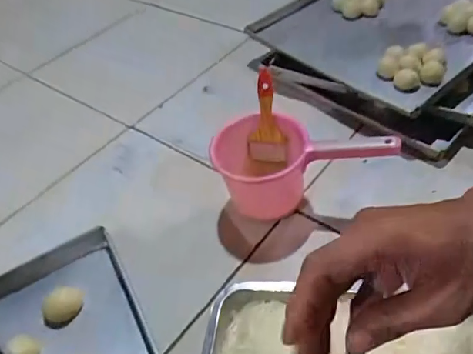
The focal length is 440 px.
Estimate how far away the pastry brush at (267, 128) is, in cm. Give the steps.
Edge pixels: (267, 67), (267, 162)
Actual size across the line of sight ≈ 14.6 cm
Size in the image = 162 - 67 = 95 px
Depth = focal length · actual size / size in the image = 440 · 14.6 / 95 = 67.6 cm
